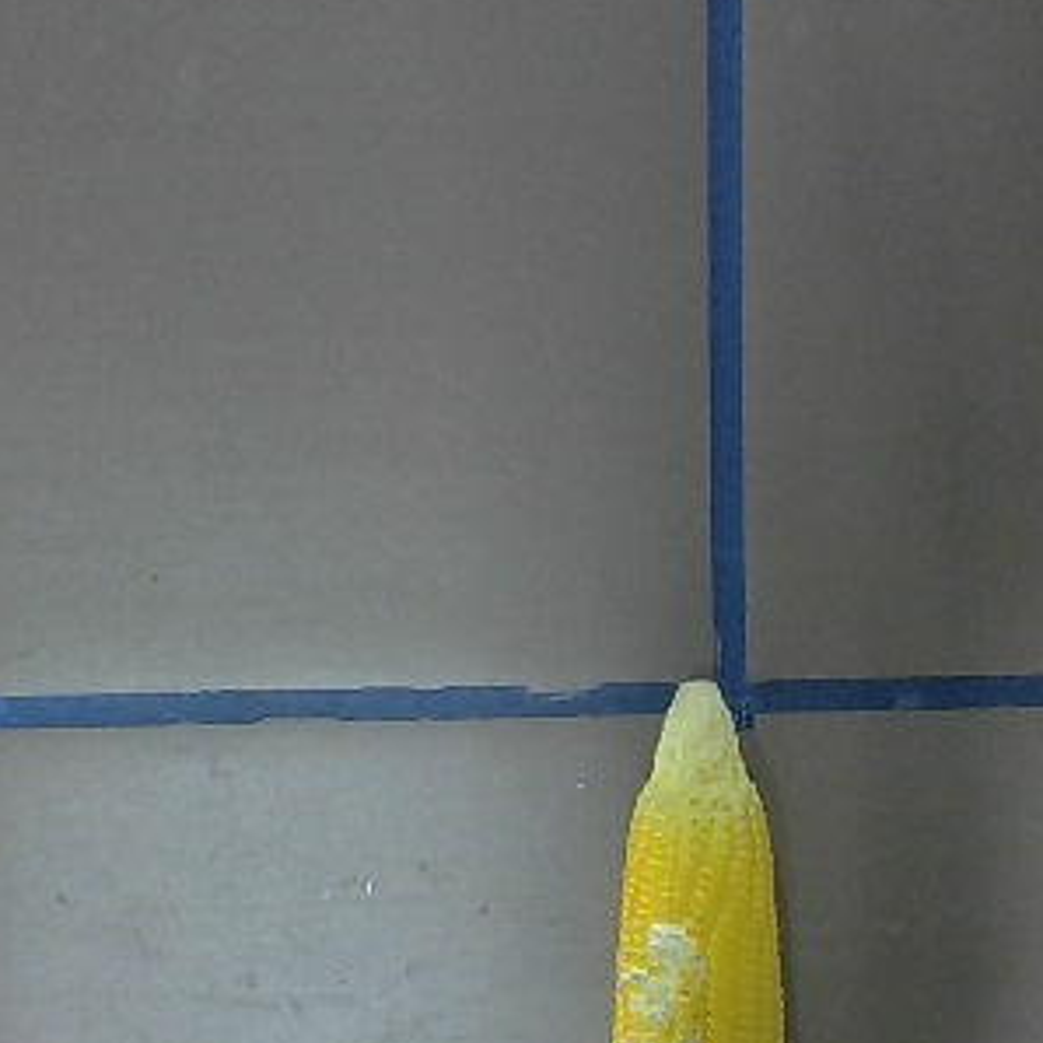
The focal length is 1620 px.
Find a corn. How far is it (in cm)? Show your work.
Position in the image: (701, 957)
Opposite edges: (617, 999), (782, 999)
Apparent size = 782 - 617 = 165 px
Actual size: about 5.0 cm
Depth = focal length * actual size / apparent size = 1620 * 5.0 / 165 = 49.1 cm
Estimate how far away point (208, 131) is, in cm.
46.8
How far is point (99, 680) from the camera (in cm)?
48.8
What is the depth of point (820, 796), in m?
0.494
